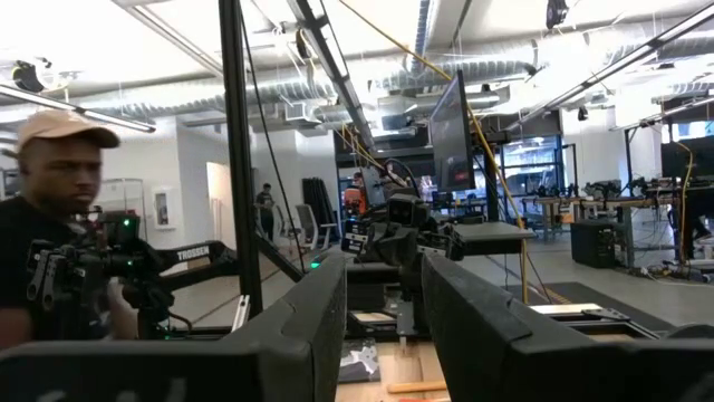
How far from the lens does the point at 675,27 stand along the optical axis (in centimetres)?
370.7

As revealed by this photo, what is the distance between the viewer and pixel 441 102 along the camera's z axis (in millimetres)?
1307

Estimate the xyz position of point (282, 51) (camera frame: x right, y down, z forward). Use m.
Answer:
(-0.796, -1.690, 4.022)

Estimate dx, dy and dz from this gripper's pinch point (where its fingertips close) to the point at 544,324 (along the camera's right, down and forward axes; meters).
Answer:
(0.023, 0.003, -0.047)

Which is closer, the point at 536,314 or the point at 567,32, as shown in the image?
the point at 536,314

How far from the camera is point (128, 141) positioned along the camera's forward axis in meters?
5.021

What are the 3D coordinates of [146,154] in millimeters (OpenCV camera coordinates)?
(-2927, -682, 5058)

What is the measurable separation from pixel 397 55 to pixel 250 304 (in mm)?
4196

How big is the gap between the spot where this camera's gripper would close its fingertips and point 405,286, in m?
0.651

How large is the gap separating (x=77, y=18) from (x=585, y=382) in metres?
4.429

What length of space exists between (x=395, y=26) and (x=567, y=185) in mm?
3481

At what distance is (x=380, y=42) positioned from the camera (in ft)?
13.372

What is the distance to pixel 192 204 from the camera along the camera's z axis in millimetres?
5236

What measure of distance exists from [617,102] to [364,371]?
19.258 ft

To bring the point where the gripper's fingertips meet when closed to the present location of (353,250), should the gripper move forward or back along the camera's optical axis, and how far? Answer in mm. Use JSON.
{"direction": "forward", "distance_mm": 516}

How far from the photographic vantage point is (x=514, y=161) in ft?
17.877

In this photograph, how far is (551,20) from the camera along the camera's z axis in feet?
12.088

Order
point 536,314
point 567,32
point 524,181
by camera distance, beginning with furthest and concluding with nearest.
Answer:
point 524,181 → point 567,32 → point 536,314

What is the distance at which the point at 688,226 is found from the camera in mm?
3512

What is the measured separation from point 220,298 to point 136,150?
2650mm

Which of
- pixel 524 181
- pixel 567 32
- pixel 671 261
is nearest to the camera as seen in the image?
pixel 671 261

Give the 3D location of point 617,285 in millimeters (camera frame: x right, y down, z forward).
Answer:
(2619, 817, 3539)

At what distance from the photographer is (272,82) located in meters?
4.271

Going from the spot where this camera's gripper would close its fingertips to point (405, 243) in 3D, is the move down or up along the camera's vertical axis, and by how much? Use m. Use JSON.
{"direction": "down", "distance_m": 0.045}

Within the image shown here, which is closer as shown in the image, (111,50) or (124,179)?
(111,50)

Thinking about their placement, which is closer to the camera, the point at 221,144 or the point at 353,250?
the point at 353,250

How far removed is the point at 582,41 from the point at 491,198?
12.138 feet
